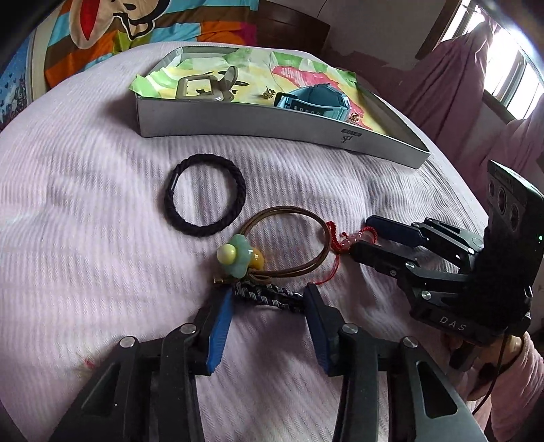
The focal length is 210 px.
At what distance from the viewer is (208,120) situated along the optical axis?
0.133m

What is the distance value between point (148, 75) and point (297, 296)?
0.227 m

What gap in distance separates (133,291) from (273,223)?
9.1cm

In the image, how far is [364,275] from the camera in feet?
0.454

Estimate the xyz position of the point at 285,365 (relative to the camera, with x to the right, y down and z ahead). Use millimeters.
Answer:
(8, 65, 92)

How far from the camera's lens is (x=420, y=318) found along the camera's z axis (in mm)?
92

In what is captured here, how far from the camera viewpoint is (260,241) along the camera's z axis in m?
0.128

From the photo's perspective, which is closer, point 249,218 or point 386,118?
point 249,218

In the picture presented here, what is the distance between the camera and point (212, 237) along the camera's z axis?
0.121 m

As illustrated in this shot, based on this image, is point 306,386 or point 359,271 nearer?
point 306,386

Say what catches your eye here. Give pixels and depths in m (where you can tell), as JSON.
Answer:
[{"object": "red beaded bracelet", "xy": [350, 238]}, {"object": "beige hair clip", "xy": [207, 87]}, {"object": "grey tray", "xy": [272, 126], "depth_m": 0.150}, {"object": "blue watch", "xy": [313, 102]}, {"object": "black hair tie", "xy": [205, 194]}, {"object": "black-and-white braided strap", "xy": [269, 296], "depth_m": 0.109}]

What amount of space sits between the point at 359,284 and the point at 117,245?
14.9 cm

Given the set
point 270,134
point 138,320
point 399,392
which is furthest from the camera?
point 270,134

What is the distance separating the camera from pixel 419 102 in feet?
2.183

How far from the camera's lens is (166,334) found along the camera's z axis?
0.247 ft

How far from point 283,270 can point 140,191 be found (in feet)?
0.322

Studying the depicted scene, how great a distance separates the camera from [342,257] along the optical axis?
0.140 m

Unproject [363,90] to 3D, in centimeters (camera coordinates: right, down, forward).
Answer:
(18.7, -28.8, 30.5)
